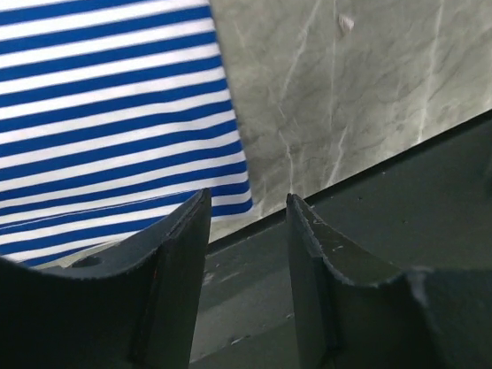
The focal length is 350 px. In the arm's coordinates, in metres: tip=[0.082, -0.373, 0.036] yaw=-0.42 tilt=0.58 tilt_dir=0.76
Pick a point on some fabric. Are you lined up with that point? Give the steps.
Fabric: at (108, 116)
Spot straight below the gripper: (238, 178)
Offset right in the image ≈ -0.056 m
Offset up in the image ≈ 0.034 m
Image right, in the arm's axes = (cos(yaw), sin(yaw)) = (cos(-0.42), sin(-0.42)) = (0.913, -0.408)
Image up, in the arm's axes = (-sin(yaw), cos(yaw)) = (0.408, 0.913)
Move = offset right × image right + offset up × image up = -0.056 × (0.913, -0.408) + 0.034 × (0.408, 0.913) = (-0.037, 0.054) m
New position = tip + move = (0.082, -0.373) + (-0.037, 0.054) = (0.045, -0.319) m
Distance to move = √((-0.037)² + 0.054²) = 0.065 m
Lined up (within 0.02 m)? 0.065 ≥ 0.02, so no
